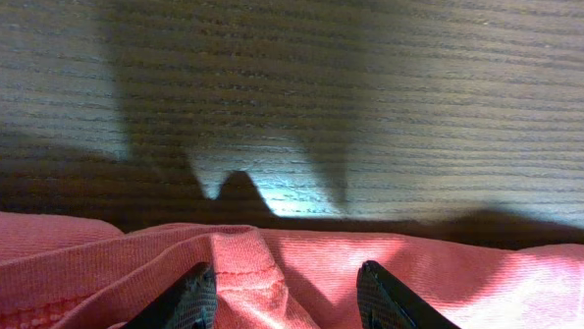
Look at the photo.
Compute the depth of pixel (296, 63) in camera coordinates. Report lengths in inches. 3.5 in.
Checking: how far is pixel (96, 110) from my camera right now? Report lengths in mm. Roughly 84 mm.
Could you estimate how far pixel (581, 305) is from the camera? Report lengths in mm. That's 118 mm.
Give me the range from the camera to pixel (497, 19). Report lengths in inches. It's about 3.8 in away.
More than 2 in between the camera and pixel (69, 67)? Yes.
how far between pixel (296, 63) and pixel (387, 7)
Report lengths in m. Best guess: 0.029 m.
